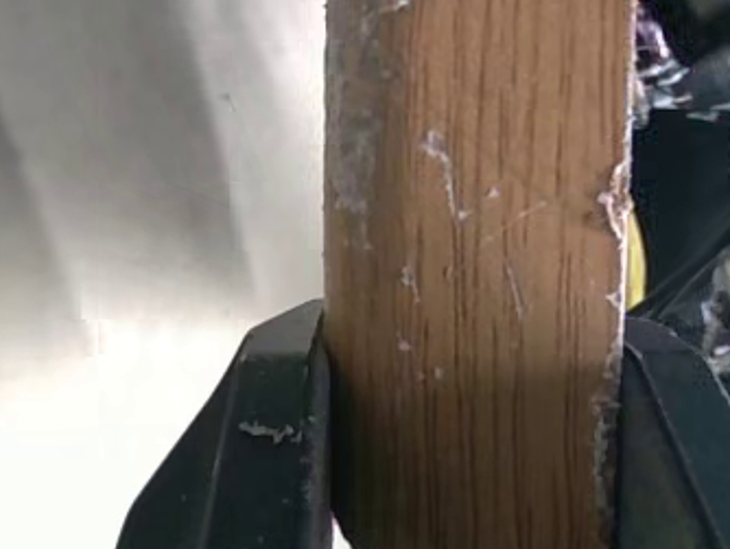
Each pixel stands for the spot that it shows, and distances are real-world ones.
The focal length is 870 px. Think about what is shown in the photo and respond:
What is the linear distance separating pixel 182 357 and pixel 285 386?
127 millimetres

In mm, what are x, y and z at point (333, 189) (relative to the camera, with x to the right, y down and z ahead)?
(-3, -8, 78)

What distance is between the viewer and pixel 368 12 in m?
0.074

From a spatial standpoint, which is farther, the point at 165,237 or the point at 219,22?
the point at 219,22

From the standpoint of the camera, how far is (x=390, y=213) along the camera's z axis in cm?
7.4

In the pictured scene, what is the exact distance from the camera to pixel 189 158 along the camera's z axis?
0.216 meters

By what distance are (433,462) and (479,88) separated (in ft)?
0.106

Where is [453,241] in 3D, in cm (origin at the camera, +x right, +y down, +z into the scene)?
(0.7, -0.3, 7.3)

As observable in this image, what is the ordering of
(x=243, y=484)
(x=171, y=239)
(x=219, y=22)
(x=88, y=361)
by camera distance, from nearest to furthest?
1. (x=243, y=484)
2. (x=88, y=361)
3. (x=171, y=239)
4. (x=219, y=22)

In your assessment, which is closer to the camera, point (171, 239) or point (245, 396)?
point (245, 396)

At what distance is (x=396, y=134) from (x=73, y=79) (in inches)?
5.12

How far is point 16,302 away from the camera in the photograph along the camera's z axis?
0.156 metres

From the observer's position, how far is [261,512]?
0.063 m

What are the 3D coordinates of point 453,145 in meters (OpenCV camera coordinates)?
(0.007, -0.011, 0.073)

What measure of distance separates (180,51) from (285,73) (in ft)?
0.189

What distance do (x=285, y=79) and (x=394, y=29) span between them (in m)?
0.207

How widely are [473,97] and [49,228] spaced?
4.62 inches

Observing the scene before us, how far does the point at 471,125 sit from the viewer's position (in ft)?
0.238

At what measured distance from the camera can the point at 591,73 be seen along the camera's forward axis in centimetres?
7.2

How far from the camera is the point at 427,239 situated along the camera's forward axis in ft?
0.240

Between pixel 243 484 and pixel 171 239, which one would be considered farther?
pixel 171 239

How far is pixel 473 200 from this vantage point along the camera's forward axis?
2.87 inches

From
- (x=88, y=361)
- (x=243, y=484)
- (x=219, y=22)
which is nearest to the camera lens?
(x=243, y=484)
